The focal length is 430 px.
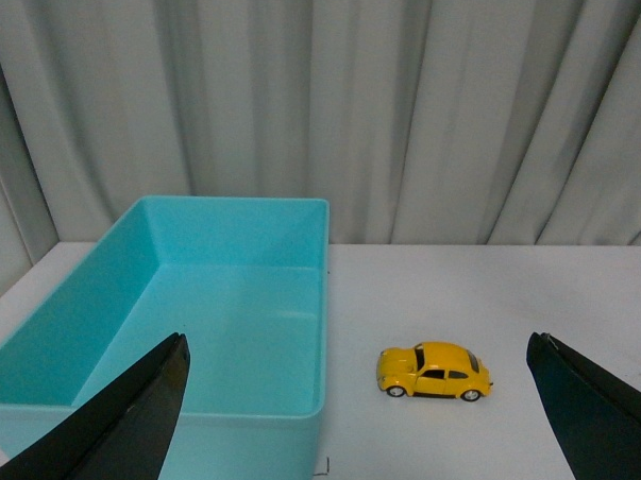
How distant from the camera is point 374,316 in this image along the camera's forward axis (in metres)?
0.50

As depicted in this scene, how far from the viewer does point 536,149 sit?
0.55m

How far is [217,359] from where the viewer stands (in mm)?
432

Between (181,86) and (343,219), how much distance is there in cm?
28.0

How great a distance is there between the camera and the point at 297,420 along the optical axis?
0.26 meters

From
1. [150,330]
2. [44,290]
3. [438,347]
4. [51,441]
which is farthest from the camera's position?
[44,290]

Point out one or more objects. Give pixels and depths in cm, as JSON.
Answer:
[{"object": "yellow beetle toy", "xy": [434, 372], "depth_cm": 38.3}, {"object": "teal box", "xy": [220, 306], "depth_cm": 50.7}]

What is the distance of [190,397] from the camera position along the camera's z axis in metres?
0.39

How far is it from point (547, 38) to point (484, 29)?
9.0 cm

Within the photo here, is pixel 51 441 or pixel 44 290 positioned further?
pixel 44 290

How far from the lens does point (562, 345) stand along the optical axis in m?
0.09

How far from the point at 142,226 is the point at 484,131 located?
443 millimetres

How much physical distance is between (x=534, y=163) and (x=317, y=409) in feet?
1.53

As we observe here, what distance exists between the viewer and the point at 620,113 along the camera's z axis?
527 millimetres

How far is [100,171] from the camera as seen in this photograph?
0.58 metres

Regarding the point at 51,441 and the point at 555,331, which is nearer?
the point at 51,441

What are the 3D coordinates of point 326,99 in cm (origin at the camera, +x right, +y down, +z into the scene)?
(0.7, -17.0, 51.5)

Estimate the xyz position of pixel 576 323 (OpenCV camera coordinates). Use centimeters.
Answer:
(30.5, 9.9, 50.4)
